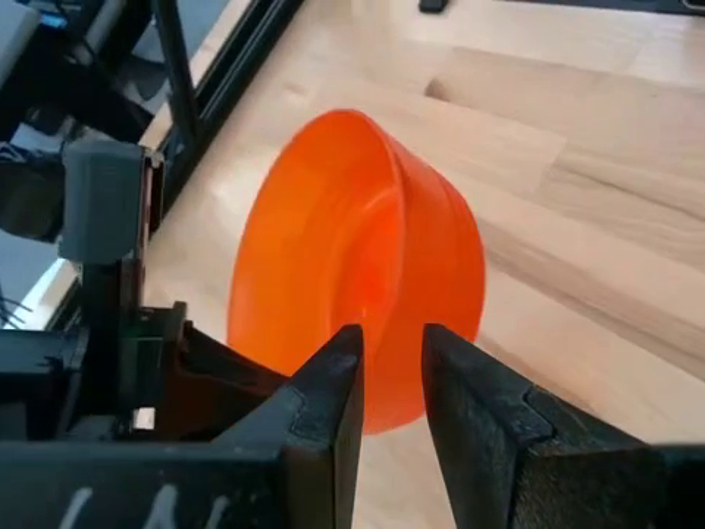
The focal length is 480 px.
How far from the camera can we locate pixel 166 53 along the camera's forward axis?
495 mm

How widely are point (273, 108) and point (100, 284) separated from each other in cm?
41.0

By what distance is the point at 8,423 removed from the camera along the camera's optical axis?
0.130 metres

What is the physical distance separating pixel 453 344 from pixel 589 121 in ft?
0.826

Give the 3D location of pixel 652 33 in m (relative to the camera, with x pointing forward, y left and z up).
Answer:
(0.283, -0.181, 0.139)

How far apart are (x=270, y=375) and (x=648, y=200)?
0.705 ft

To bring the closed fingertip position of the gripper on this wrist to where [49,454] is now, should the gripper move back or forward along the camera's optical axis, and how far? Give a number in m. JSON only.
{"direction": "back", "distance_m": 0.075}

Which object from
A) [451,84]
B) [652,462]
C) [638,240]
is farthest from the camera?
[451,84]

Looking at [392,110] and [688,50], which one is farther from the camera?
[392,110]

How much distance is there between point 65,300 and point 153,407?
589 millimetres

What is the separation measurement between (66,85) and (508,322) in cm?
79.4

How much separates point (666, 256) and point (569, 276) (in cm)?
4.7

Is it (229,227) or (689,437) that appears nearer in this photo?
(689,437)

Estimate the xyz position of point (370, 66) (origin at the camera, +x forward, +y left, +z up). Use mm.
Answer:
(438, -17, 181)

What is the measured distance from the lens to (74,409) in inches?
5.43

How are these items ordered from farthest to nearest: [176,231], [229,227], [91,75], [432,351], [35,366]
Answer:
[91,75]
[176,231]
[229,227]
[35,366]
[432,351]

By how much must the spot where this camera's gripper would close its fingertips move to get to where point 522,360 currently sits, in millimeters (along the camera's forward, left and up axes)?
(151, -83, -33)

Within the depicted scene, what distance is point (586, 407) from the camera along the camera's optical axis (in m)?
0.234

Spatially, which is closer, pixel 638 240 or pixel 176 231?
pixel 638 240

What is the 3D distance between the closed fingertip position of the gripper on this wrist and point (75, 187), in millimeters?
96

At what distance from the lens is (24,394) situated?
13.1 centimetres

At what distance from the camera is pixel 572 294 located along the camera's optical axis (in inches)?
10.14

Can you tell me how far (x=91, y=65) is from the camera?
769 millimetres

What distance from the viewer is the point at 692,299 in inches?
8.78

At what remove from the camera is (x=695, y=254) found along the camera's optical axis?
0.229m

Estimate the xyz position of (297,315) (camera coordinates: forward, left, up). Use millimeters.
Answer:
(210, 24, -22)

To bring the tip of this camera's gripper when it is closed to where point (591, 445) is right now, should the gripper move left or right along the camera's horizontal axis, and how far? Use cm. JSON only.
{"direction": "right", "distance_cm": 1.8}
